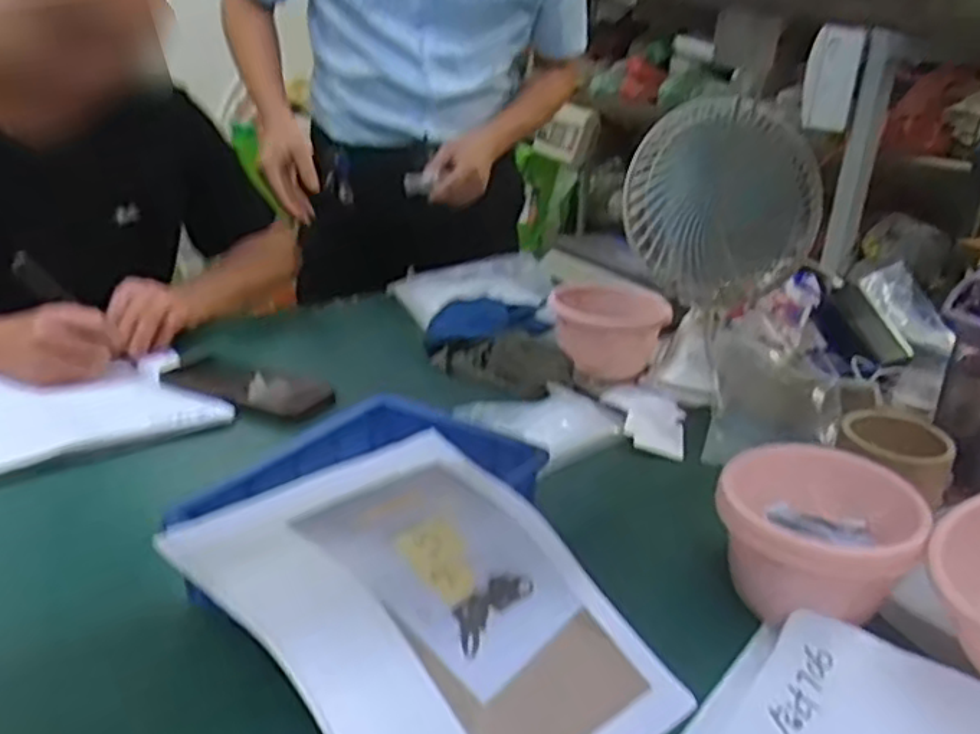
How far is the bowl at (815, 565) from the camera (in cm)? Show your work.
Endpoints: (719, 517), (933, 517)
Actual span ≈ 16.2 cm
Span in pixels = 933 − 719 = 214 px
Focal length ≈ 820 px
Depth = focal length × actual span / span in pixels = 820 × 16.2 / 214 = 62.1 cm
